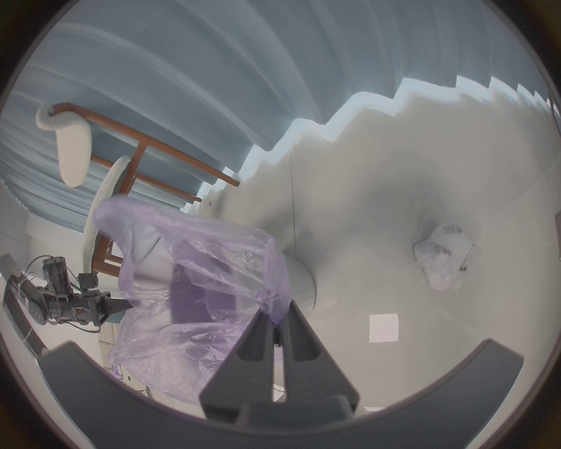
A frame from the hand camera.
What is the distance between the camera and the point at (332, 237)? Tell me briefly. The z-distance from the camera to the point at (332, 237) is 13.4 inches.
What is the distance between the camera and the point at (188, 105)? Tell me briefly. The z-distance from the camera to the point at (188, 105) is 13.9 inches.
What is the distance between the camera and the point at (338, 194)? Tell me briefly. The z-distance from the camera to the point at (338, 194) is 14.2 inches.
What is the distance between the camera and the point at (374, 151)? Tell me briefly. The z-distance from the camera to the point at (374, 151) is 12.9 inches.
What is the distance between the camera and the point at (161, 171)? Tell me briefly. The z-distance from the camera to the point at (161, 171) is 23.5 inches.
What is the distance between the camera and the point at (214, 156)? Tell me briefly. The z-distance from the camera to the point at (214, 156) is 19.9 inches.
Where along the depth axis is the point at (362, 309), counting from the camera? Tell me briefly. The point at (362, 309) lies at roughly 10.2 inches from the camera.
